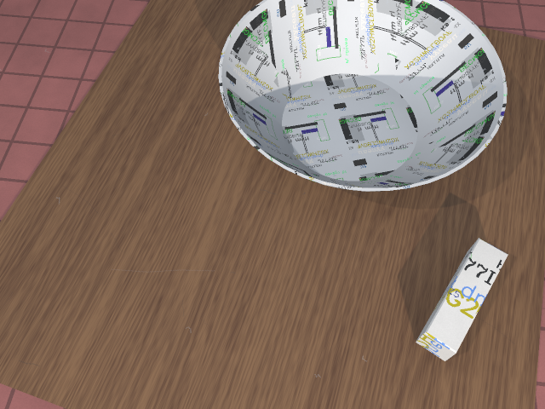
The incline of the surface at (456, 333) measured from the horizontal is 0 degrees.
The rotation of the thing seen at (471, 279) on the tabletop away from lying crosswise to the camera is 54 degrees.
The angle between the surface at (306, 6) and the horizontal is 56 degrees.
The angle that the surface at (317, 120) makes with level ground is 0 degrees.
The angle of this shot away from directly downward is 29 degrees.
